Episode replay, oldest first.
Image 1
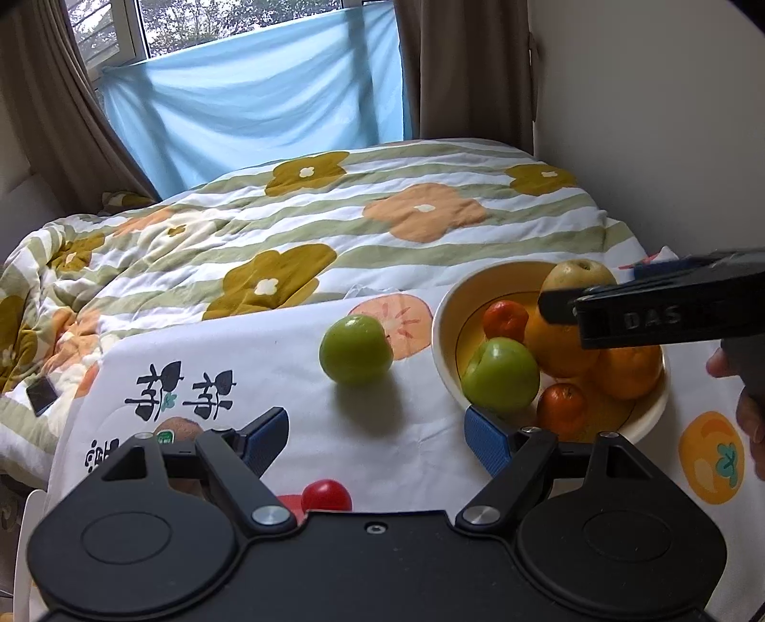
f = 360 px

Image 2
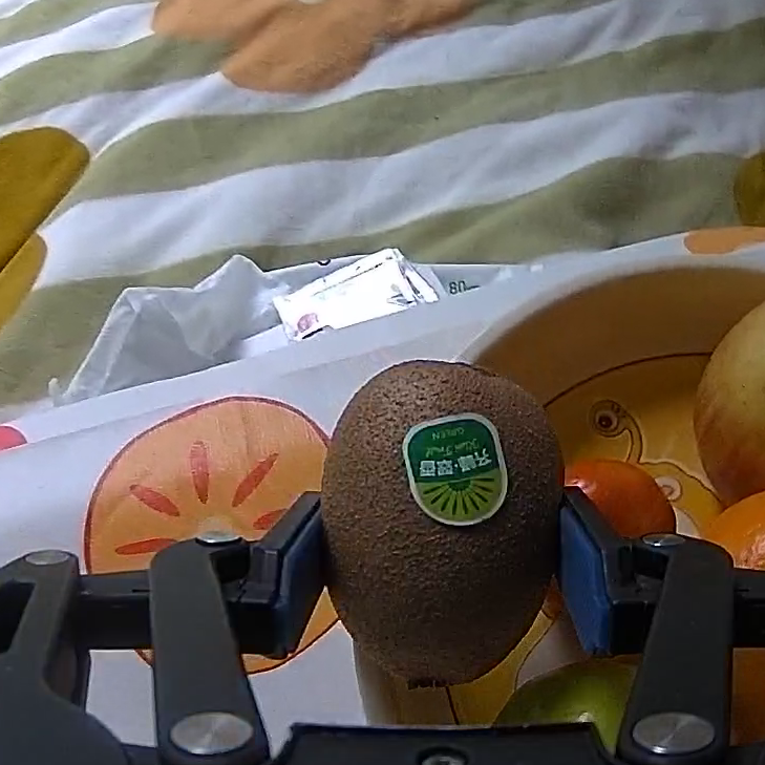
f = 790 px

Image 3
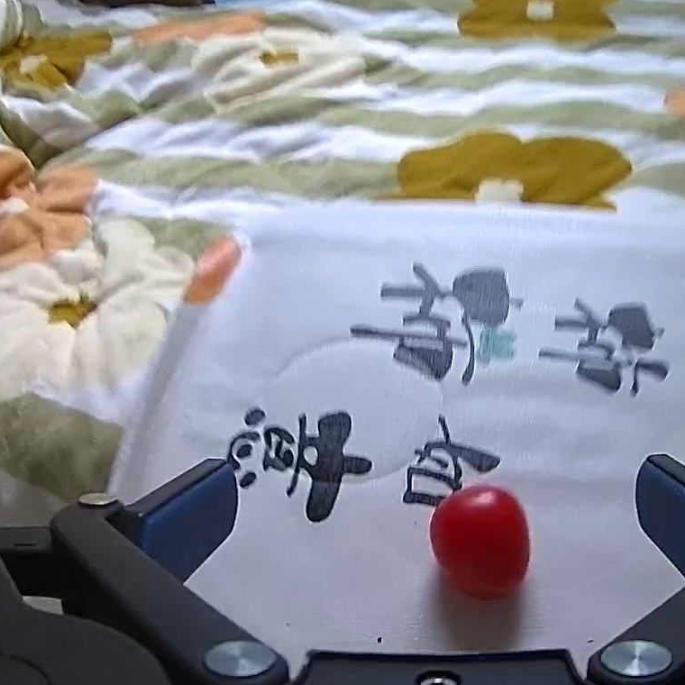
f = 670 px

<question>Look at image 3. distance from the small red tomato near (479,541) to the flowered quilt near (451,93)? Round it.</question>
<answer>It's about 31 in.</answer>
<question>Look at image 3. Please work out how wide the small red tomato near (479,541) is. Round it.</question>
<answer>Just about 1 in.</answer>
